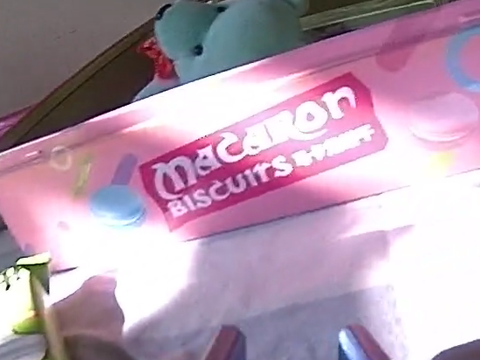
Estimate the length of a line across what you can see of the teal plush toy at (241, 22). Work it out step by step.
Actual span ≈ 8.4 cm
Edge pixels: (161, 48), (308, 1)
Apparent span = √((308 − 161)² + (48 − 1)²) = 154 px
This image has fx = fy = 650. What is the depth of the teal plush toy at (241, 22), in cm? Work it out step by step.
Distance = focal length × actual span ÷ apparent span = 650 × 8.4 ÷ 154 = 35.5 cm
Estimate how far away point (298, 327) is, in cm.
22.0
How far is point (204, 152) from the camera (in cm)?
27.3
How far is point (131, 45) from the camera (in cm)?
51.0
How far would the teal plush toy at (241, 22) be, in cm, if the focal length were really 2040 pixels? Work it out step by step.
Distance = focal length × actual span ÷ apparent span = 2040 × 8.4 ÷ 154 = 111.3 cm
